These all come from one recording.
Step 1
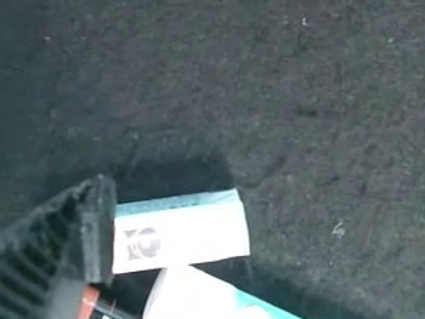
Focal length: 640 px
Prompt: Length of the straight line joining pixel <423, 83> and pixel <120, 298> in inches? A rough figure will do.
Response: 4

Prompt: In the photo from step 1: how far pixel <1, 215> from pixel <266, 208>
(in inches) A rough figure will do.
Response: 3

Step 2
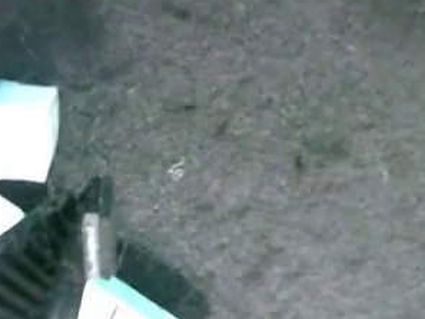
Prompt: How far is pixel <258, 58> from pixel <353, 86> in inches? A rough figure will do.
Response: 1

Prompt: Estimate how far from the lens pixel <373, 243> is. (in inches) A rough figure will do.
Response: 7

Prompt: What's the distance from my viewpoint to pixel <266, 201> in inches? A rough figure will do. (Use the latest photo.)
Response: 6

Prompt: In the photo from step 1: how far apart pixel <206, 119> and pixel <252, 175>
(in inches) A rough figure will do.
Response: 1

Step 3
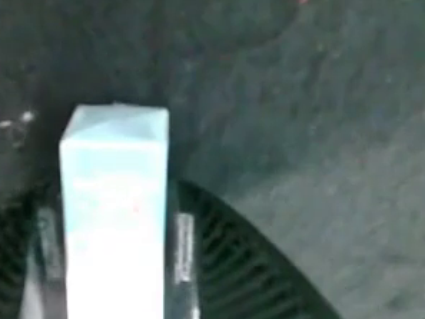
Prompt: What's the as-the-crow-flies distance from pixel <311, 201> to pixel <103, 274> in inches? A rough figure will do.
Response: 2

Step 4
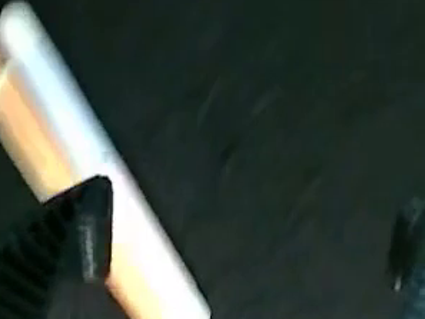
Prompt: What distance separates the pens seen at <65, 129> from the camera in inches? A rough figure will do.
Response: 9

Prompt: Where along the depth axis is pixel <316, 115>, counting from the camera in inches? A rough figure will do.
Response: 10

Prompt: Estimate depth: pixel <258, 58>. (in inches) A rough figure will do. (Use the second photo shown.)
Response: 6

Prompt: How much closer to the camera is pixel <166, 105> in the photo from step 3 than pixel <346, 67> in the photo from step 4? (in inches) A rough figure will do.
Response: 5

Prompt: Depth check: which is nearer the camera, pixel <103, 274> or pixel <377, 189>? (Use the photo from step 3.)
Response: pixel <103, 274>

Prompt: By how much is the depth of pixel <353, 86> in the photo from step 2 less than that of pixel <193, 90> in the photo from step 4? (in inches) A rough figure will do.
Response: 3

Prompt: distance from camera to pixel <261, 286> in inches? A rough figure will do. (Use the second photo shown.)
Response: 7

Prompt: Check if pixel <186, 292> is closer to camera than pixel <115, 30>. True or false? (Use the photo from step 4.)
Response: false

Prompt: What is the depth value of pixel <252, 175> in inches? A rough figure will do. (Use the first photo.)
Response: 8

